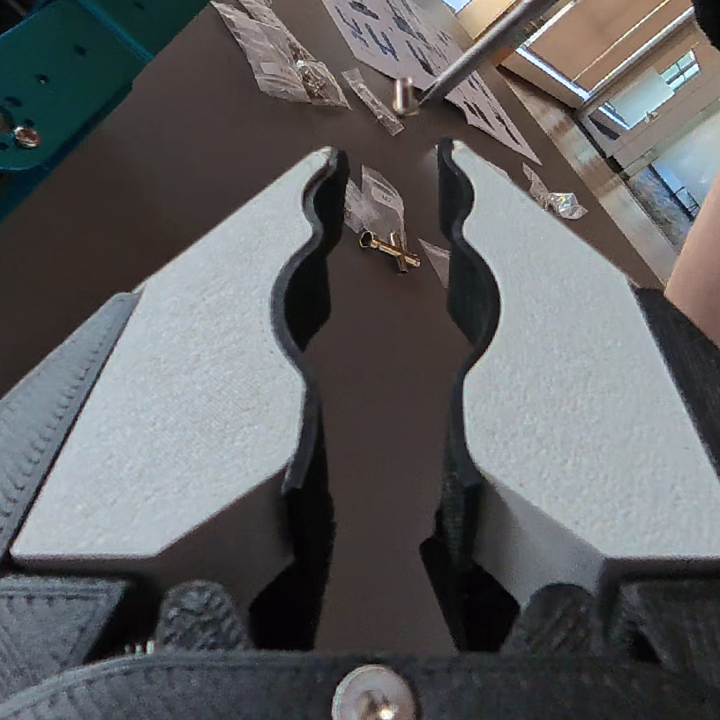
Would the point at 512,613 be more than 51cm from the camera in this shot?
=> No
depth of the desk at 146,194 relative to the point at 483,601, how much more
=> About 4.1cm
How far does the point at 247,50 sit from the brass standoffs at 392,247?
=> About 15.6cm
What's the camera depth reading for the brass standoffs at 392,247?
=> About 40.4cm
